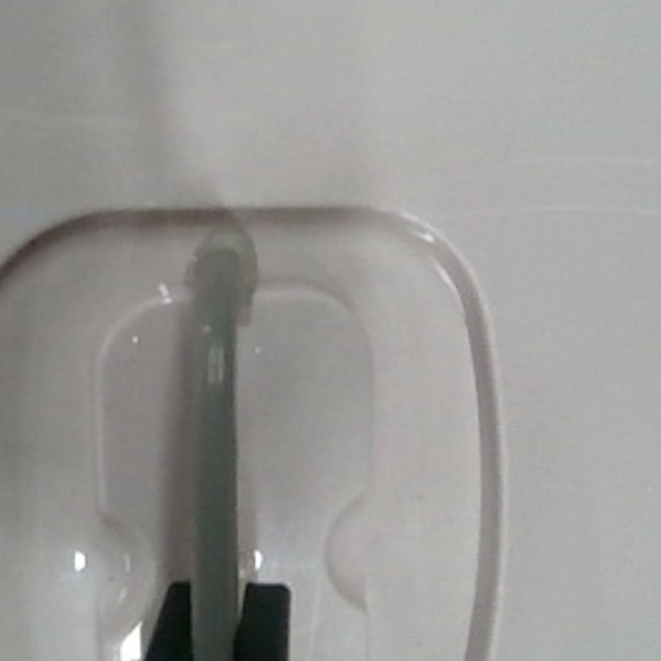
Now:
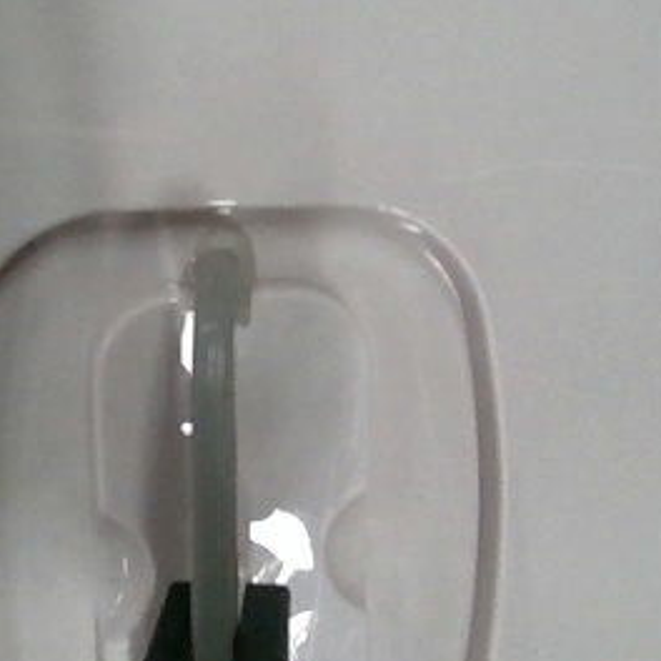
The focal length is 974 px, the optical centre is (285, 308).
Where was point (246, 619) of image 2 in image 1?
on the gripper
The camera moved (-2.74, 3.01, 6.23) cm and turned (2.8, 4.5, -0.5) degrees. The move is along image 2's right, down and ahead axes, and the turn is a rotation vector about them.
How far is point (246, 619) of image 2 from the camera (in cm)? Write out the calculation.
Match in image 1: it moves with the camera, so can't triangulate
Depth ≈ 14.8 cm
